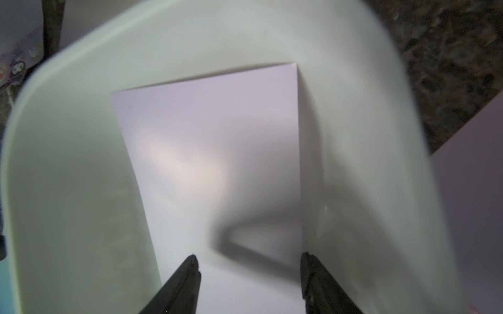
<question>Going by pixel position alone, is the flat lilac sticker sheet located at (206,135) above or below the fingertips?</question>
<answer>The flat lilac sticker sheet located at (206,135) appears above the fingertips in the picture.</answer>
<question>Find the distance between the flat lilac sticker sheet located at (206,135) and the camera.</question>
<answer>The camera's distance to the flat lilac sticker sheet located at (206,135) comes out to 0.094 meters.</answer>
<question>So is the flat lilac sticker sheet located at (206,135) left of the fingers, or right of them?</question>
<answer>The flat lilac sticker sheet located at (206,135) lies to the gripper's left.</answer>
